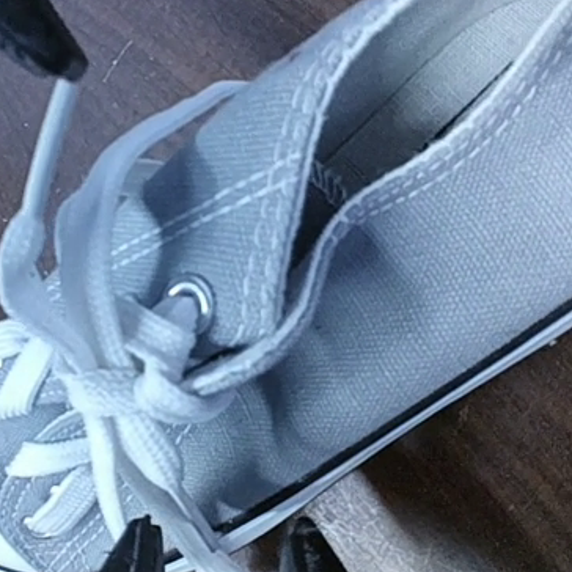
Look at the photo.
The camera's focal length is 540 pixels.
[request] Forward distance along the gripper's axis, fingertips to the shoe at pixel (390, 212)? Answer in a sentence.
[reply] In the pointing direction, the distance still to close between the jaws and the shoe at pixel (390, 212) is 0.019 meters.
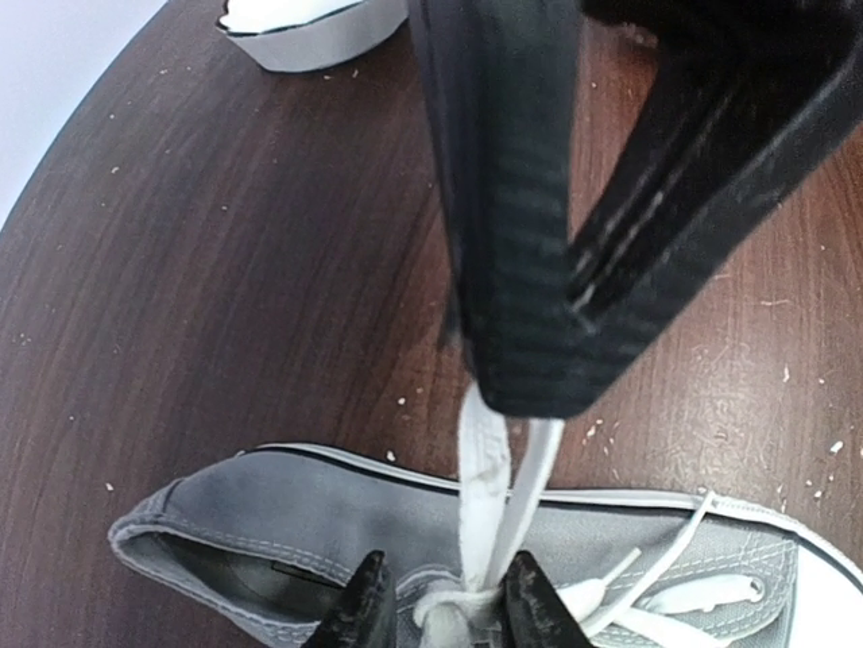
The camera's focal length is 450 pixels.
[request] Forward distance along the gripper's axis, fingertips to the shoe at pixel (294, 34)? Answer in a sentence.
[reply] In the pointing direction, the distance still to close between the jaws and the shoe at pixel (294, 34) is 0.202 meters.
